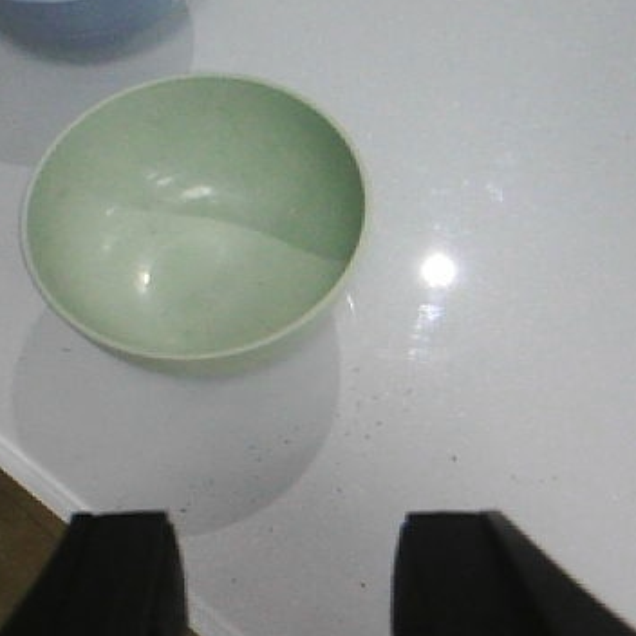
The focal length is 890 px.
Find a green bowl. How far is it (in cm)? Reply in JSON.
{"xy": [194, 212], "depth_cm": 41.0}
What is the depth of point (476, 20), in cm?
46.0
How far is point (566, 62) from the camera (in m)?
0.445
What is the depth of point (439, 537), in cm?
10.4
